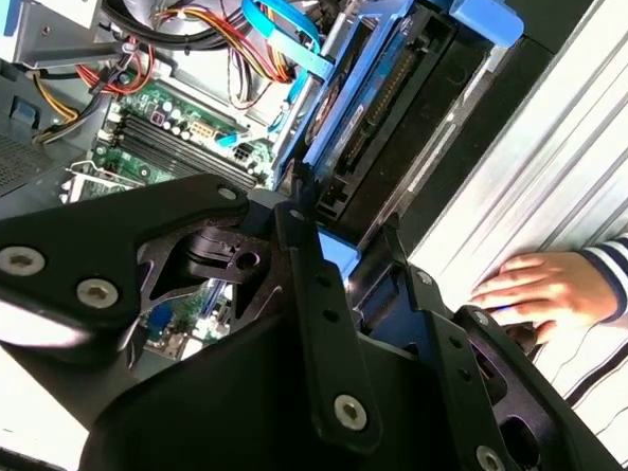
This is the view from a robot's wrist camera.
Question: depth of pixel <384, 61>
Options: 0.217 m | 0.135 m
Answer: 0.135 m

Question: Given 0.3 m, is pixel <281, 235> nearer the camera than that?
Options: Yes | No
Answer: Yes

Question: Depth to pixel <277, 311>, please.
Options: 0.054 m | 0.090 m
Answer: 0.090 m

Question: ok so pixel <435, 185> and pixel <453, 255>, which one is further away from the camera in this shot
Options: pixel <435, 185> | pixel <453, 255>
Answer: pixel <453, 255>

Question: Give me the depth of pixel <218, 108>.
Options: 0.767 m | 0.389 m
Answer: 0.389 m

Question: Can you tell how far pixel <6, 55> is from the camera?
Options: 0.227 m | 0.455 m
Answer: 0.227 m

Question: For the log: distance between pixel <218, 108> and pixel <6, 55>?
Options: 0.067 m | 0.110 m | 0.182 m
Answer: 0.182 m

